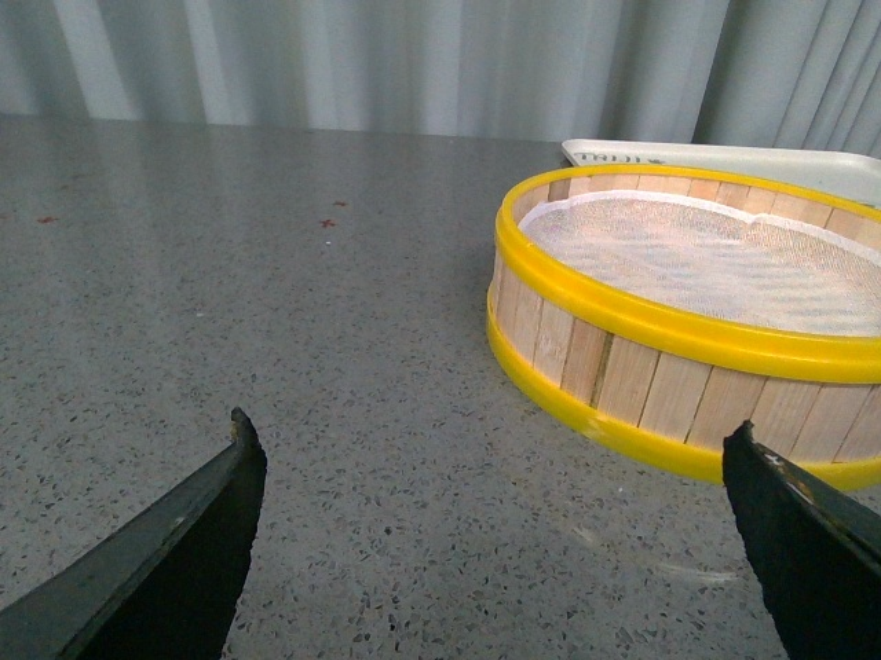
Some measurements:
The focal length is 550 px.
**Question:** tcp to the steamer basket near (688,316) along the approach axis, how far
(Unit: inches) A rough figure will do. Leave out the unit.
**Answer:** 3

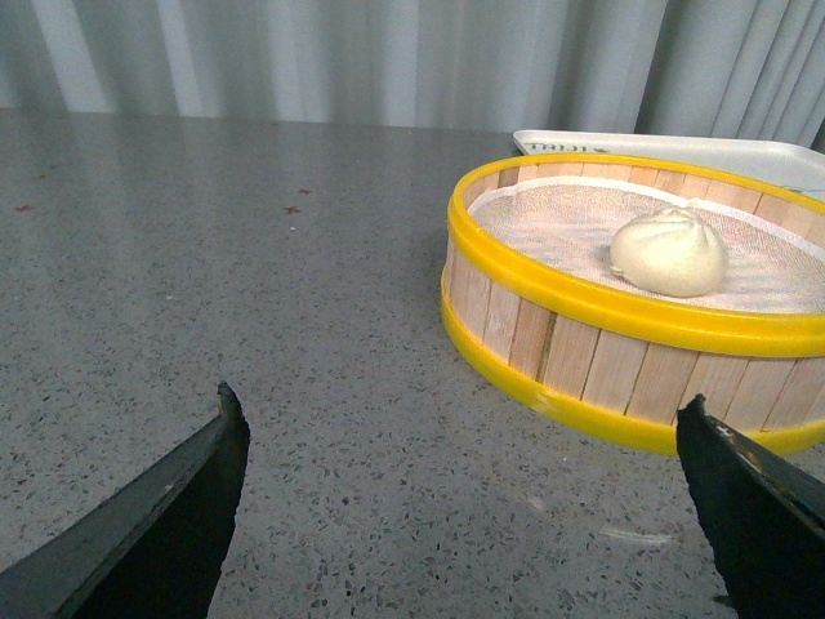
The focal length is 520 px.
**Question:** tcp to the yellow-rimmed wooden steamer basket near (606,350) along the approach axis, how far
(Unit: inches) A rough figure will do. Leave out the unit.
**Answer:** 3

